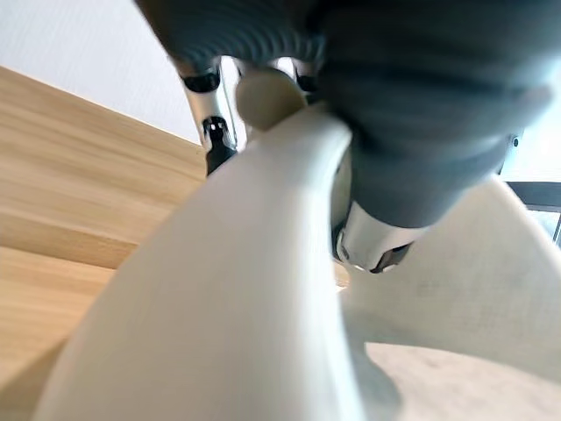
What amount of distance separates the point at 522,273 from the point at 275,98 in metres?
0.112

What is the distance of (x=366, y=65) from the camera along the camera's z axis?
5.1cm

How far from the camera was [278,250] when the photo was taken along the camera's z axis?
0.175ft

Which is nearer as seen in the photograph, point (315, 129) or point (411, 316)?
point (315, 129)

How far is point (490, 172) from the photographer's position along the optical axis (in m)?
0.064

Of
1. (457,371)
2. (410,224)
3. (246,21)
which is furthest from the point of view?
(457,371)

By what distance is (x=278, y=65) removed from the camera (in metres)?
0.070

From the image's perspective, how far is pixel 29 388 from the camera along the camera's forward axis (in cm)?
6.3

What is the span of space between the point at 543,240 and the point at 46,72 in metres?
0.239

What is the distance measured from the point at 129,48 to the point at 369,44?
0.497 feet

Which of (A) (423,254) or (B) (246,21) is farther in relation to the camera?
(A) (423,254)

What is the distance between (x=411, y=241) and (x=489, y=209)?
37mm

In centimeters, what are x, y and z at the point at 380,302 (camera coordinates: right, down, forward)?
(4.4, 4.0, 12.6)

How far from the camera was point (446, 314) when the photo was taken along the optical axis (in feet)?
0.374

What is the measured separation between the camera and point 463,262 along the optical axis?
0.349 feet

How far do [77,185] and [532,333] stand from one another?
205 millimetres

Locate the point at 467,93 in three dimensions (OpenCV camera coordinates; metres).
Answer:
(0.033, -0.023, 0.048)

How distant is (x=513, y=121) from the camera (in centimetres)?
5.2

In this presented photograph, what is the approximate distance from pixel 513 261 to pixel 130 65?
208 mm

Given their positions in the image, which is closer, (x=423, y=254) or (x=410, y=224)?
(x=410, y=224)

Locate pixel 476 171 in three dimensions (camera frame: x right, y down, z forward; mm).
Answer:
(44, -11, 61)

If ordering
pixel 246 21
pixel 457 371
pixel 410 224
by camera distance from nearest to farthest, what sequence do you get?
pixel 246 21 → pixel 410 224 → pixel 457 371

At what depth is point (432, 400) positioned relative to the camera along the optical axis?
0.097m
